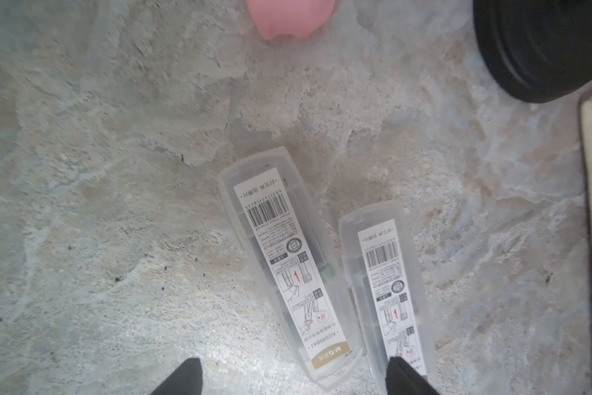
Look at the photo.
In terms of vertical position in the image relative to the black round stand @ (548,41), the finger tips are further down.
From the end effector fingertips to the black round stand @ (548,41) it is 231 millimeters.
